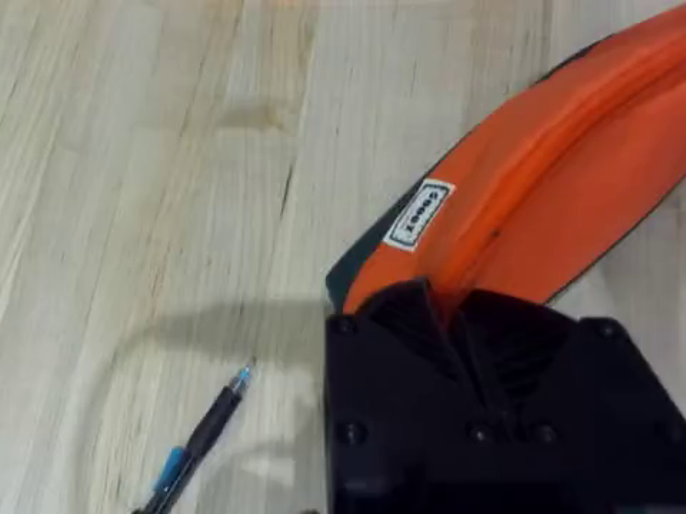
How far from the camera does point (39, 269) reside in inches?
10.85

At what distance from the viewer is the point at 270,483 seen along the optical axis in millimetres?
253

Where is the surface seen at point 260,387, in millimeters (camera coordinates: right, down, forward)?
(-42, 67, 264)

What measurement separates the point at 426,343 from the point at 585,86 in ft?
0.401

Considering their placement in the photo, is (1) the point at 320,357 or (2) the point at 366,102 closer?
(1) the point at 320,357

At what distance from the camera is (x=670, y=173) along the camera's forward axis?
0.730 feet

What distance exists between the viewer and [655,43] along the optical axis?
0.200 m

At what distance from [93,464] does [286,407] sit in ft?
0.329

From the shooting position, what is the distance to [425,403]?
11.7cm

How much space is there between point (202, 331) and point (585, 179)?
7.54 inches

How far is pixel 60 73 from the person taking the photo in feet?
0.995

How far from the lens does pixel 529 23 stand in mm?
317

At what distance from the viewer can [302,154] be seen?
0.294m

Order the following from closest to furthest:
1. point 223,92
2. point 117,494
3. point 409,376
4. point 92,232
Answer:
point 409,376
point 117,494
point 92,232
point 223,92

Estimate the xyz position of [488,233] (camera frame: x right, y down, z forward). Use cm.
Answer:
(5.2, -0.8, 18.9)

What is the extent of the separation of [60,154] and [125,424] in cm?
15.6

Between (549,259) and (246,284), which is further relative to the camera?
(246,284)

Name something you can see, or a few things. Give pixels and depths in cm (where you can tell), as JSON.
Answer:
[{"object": "small white label", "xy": [418, 216]}, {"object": "bag", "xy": [579, 157], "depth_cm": 20.2}, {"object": "pens", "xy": [199, 443], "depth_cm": 25.1}]
